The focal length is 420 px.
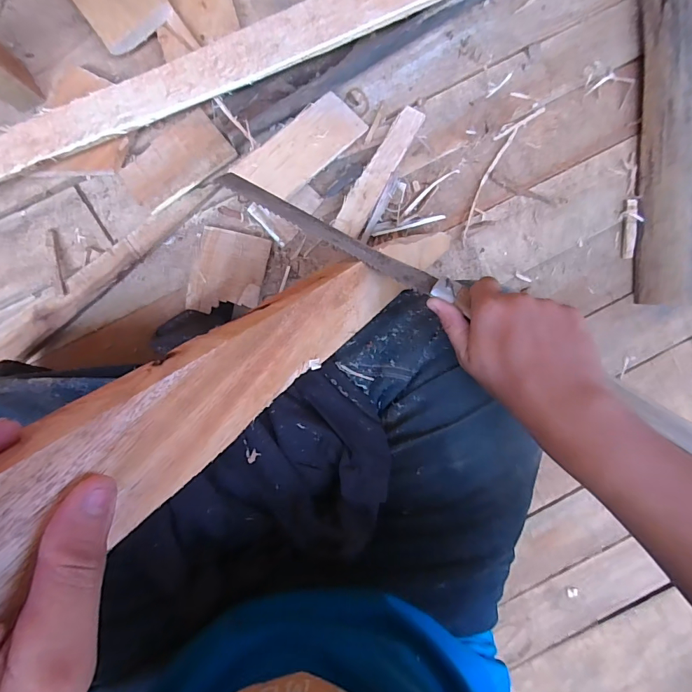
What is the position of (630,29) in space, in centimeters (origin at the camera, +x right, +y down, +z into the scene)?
(36.6, -40.9, 53.8)

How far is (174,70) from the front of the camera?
0.448 meters

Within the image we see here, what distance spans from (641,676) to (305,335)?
27.89 inches

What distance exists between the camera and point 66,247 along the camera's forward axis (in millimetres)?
496

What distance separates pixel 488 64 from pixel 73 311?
1.944 ft

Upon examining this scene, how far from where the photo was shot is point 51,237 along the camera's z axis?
497mm

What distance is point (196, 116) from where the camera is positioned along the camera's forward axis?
49.4cm

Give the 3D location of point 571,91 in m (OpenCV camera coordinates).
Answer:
(0.289, -0.326, 0.535)

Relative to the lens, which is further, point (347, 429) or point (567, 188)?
point (567, 188)

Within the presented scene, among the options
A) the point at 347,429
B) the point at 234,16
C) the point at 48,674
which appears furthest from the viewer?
the point at 234,16

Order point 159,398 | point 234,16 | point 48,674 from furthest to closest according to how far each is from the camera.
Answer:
point 234,16 > point 159,398 > point 48,674

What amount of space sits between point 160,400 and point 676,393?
657 mm

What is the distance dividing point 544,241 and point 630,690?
2.062 ft

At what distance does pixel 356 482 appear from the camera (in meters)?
0.337

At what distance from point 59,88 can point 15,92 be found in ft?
0.149

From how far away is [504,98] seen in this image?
1.726ft

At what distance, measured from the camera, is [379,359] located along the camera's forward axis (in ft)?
1.199

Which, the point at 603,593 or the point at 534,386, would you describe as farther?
the point at 603,593

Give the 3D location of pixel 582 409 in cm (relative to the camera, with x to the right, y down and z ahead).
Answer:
(14.9, 4.0, 26.2)

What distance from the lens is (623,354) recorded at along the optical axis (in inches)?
22.03

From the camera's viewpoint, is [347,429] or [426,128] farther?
[426,128]

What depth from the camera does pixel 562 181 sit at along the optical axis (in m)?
0.542

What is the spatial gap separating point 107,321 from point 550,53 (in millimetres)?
654
